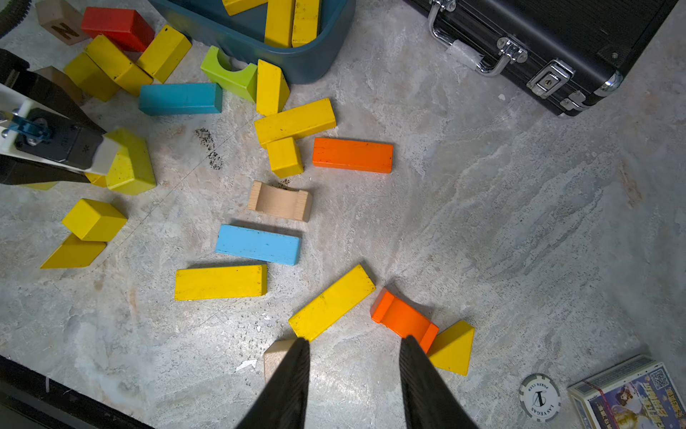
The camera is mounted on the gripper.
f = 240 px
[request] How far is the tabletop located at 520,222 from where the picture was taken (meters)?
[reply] 0.277 m
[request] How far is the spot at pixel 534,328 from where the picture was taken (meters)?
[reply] 0.261 m
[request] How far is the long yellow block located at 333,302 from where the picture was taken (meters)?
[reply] 0.249 m
